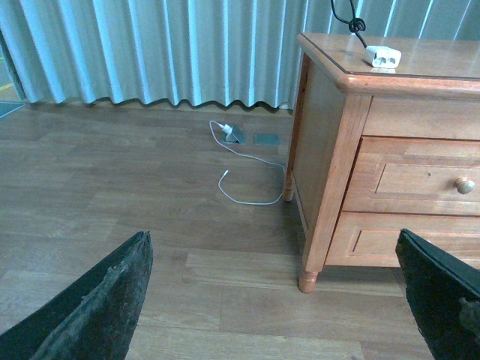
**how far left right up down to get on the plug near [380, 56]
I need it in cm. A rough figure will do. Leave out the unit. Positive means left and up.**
(-19, 2)

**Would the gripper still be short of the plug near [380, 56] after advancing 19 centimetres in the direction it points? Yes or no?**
Yes.

